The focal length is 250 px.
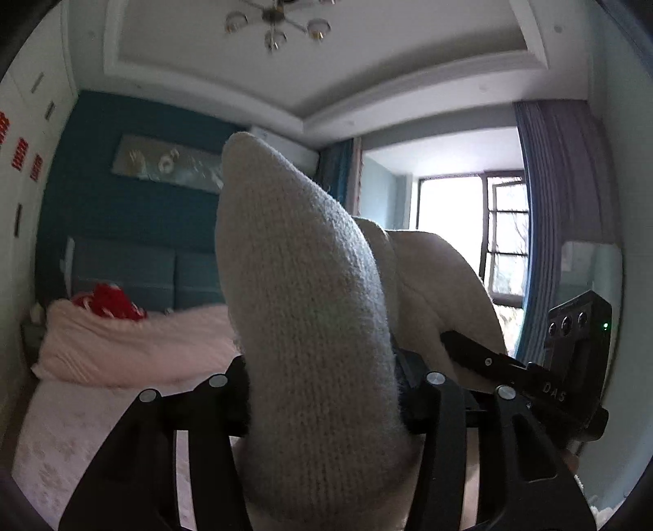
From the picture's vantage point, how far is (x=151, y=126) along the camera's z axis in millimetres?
1579

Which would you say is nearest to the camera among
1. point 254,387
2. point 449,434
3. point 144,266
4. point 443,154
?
point 449,434

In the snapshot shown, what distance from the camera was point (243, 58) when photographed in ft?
4.326

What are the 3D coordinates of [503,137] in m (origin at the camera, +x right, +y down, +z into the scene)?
(1.482, -1.065, 1.465)

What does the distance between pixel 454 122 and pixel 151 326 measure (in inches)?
103.43

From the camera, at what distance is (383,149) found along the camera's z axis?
7.324 feet

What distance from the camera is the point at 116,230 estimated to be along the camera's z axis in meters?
1.476

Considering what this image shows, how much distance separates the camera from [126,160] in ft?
4.853

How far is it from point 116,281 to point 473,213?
131.60 inches

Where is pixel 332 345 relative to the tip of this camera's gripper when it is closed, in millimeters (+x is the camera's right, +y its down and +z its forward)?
(3, -12, -59)

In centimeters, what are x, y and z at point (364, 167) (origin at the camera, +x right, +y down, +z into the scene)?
(43.4, -105.2, 249.9)

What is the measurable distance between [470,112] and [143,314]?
283.7 cm

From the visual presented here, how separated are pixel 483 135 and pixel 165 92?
2.728 m

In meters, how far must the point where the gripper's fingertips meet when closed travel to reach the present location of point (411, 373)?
0.058

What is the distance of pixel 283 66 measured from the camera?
57.13 inches

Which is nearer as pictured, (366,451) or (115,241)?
(366,451)

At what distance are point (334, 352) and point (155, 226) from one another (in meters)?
2.189

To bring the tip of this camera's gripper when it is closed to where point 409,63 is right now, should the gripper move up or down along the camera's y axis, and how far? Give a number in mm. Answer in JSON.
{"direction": "up", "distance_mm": 1487}

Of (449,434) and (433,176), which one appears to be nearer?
(449,434)

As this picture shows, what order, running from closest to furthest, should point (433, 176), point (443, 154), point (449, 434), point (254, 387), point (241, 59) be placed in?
1. point (449, 434)
2. point (254, 387)
3. point (241, 59)
4. point (443, 154)
5. point (433, 176)

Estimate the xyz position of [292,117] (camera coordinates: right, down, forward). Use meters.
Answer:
(-0.303, -1.471, 2.153)

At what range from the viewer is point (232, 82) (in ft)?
5.254

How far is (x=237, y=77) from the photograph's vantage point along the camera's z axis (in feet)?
5.044

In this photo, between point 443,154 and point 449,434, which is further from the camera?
point 443,154

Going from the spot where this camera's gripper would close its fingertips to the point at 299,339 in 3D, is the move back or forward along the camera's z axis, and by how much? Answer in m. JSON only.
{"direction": "back", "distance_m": 0.059}

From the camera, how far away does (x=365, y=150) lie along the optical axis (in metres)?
2.353

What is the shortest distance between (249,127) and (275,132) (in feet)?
0.916
